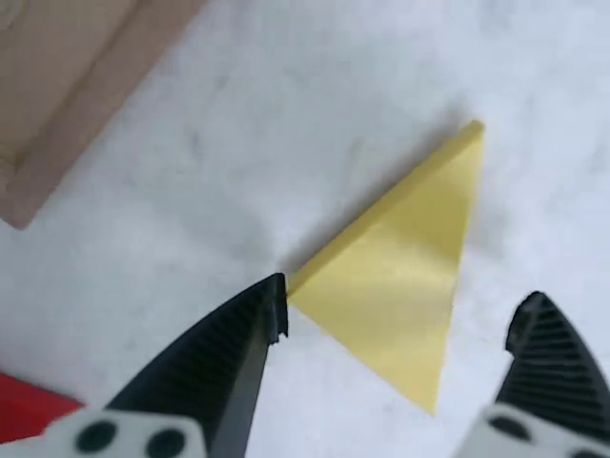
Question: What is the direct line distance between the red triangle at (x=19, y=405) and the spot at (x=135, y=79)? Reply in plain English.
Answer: The distance is about 12.3 cm.

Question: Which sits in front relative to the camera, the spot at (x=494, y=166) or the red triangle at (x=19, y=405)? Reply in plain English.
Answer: The spot at (x=494, y=166).

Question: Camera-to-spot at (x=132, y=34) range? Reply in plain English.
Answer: The spot at (x=132, y=34) sits about 10.0 cm away.

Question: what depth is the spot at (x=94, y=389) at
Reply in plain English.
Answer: It's roughly 15.8 cm from the lens.

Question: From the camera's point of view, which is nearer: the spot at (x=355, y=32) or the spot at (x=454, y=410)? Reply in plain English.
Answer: The closer one is the spot at (x=355, y=32).

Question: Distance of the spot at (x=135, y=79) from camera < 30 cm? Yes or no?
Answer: Yes.

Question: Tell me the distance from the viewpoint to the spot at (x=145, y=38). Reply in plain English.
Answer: The camera is 10.0 cm from the spot at (x=145, y=38).

